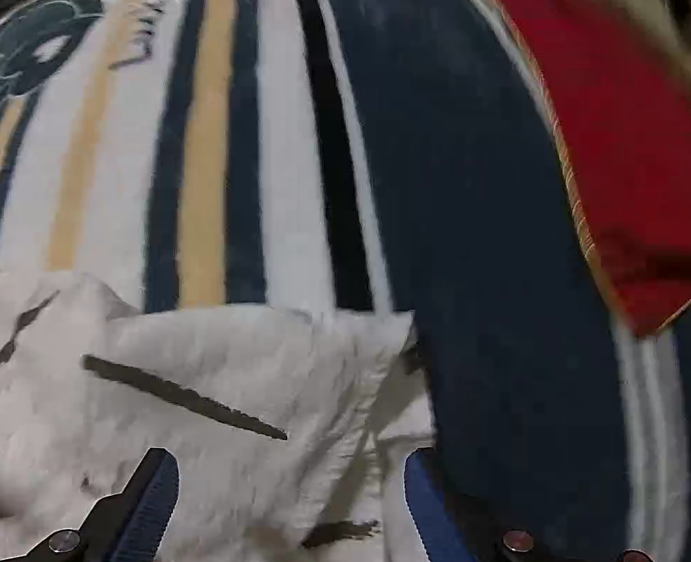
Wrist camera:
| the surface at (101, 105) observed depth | 23.3 centimeters |
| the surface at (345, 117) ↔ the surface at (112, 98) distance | 15.5 centimeters |
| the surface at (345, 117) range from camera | 19.9 centimeters |
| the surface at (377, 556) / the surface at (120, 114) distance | 26.6 centimeters |
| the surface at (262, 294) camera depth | 16.8 centimeters |
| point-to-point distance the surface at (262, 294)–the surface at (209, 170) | 7.3 centimeters |
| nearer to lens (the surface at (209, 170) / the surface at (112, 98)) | the surface at (209, 170) |
